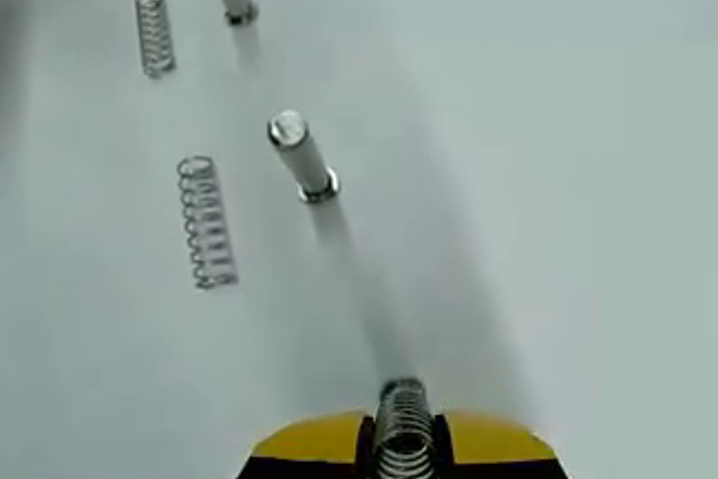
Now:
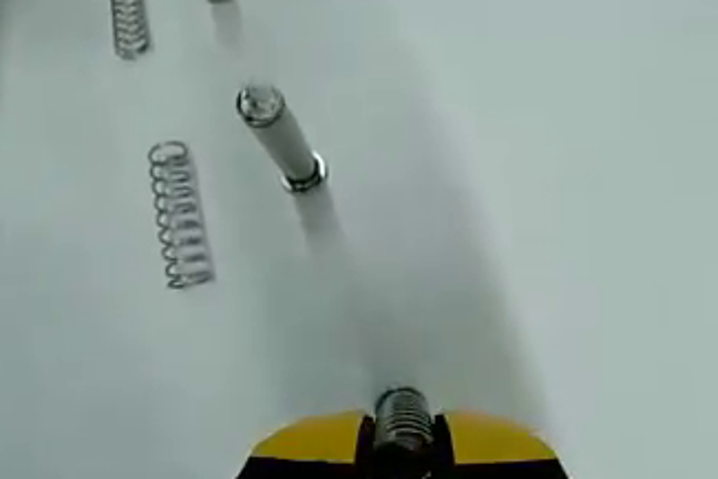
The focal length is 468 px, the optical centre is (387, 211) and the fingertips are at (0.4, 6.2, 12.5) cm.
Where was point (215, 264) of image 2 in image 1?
[237, 268]
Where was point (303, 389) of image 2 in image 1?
[315, 389]
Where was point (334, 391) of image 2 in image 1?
[343, 392]
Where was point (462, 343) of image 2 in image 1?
[461, 346]
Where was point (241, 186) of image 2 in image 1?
[262, 197]
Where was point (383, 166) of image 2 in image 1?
[390, 178]
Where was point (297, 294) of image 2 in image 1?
[309, 298]
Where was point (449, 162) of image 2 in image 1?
[448, 177]
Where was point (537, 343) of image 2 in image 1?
[530, 347]
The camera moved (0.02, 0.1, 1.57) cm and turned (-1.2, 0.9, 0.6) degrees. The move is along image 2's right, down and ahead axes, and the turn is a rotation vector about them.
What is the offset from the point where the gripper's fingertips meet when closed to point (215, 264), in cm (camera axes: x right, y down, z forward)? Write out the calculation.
Match in image 1: (237, 268)
Lens distortion: too large to triangulate
Depth ≈ 15.6 cm
Right of the camera ≈ -6.1 cm
Down from the camera ≈ 1.9 cm
Offset = (right, down, depth) - fingertips = (-6.1, 1.9, 15.6) - (0.4, 6.2, 12.5) = (-6.5, -4.3, 3.1) cm
Between the fingers? no
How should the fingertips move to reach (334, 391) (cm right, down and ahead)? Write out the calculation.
Match in image 1: (343, 392)
Lens distortion: small
Corrected for the turn = (343, 392) rotated by (1.2, -0.9, -0.6) degrees = (338, 382)
Parallax in y = 382 - 391 = -9 px, too small to triangulate
Depth ≈ 14.5 cm
Right of the camera ≈ -1.7 cm
Down from the camera ≈ 5.9 cm
Offset = (right, down, depth) - fingertips = (-1.7, 5.9, 14.5) - (0.4, 6.2, 12.5) = (-2.1, -0.3, 2.0) cm
Between the fingers? no
